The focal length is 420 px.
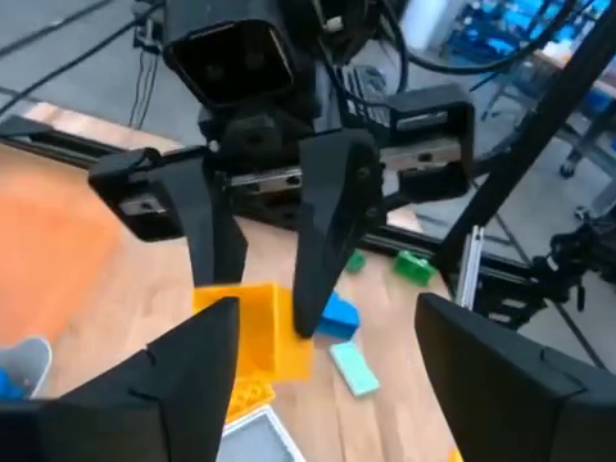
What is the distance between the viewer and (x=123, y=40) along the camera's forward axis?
10.726 feet

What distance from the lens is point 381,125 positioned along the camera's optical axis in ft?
0.621

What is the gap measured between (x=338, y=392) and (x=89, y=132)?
0.572 meters

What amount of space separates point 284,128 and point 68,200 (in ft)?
1.486

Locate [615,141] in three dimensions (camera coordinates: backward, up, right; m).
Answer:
(-3.913, 0.814, 2.797)

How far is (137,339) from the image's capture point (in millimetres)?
425

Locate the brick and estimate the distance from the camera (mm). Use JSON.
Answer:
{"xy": [254, 336], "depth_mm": 135}

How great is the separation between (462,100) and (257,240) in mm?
487

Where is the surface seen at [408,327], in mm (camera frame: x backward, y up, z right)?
(-599, -138, 142)

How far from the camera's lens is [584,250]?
0.759 metres

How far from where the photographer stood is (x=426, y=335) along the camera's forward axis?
100mm

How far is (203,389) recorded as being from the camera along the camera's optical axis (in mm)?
75

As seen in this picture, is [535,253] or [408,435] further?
[535,253]

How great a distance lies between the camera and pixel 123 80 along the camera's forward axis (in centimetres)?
276.3

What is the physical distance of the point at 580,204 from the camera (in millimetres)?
4010

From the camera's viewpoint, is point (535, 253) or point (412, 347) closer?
point (412, 347)

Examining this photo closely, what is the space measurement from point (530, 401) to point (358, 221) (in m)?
0.128

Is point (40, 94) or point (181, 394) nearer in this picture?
point (181, 394)
